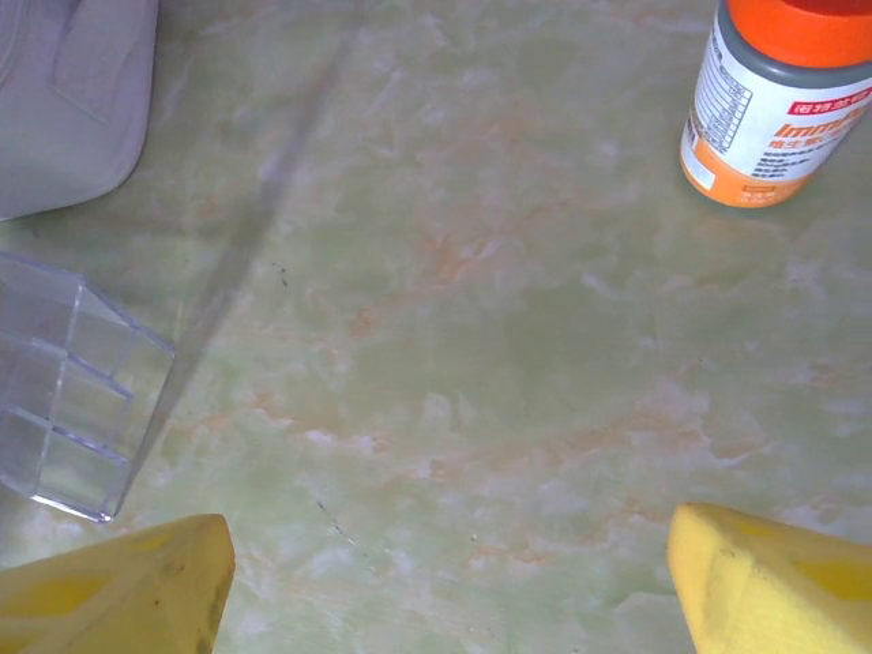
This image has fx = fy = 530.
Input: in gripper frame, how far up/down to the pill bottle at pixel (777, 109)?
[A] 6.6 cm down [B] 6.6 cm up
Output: B
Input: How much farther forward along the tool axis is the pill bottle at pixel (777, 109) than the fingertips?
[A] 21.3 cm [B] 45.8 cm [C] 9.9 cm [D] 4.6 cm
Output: C
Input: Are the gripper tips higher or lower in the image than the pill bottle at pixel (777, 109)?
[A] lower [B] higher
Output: A
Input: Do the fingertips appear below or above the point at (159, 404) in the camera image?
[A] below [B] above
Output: A
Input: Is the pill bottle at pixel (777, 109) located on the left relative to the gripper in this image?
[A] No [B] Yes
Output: A
